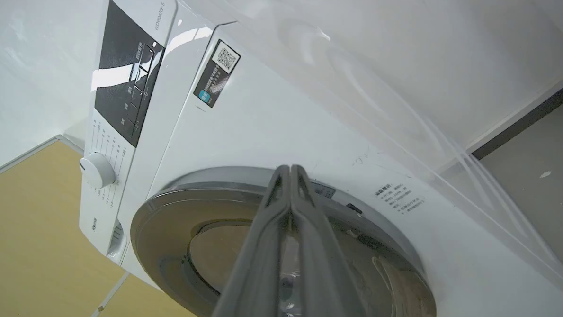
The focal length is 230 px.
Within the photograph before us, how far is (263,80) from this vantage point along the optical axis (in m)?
0.222

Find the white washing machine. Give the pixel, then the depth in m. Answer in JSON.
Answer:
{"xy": [269, 122], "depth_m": 0.243}

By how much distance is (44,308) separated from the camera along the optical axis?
852mm

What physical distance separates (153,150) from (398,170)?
30.9 cm

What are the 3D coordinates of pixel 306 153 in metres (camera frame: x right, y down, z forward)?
(0.027, -0.006, 0.249)

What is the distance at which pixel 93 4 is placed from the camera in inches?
32.48

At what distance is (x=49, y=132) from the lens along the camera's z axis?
1.299 meters

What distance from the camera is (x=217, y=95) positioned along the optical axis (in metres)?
0.246

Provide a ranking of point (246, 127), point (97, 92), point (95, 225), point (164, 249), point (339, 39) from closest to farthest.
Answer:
point (246, 127) → point (97, 92) → point (164, 249) → point (95, 225) → point (339, 39)

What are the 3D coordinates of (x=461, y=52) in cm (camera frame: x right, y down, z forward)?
(46.5, -27.3, 57.3)

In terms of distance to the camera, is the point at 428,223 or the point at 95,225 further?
the point at 95,225

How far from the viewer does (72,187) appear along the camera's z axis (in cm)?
121.6

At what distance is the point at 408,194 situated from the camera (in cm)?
24.3

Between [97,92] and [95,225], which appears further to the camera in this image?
[95,225]

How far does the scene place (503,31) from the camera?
527 millimetres

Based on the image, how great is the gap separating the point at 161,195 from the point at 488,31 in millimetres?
790

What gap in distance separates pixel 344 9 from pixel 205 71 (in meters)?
0.516

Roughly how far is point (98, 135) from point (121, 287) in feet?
3.277
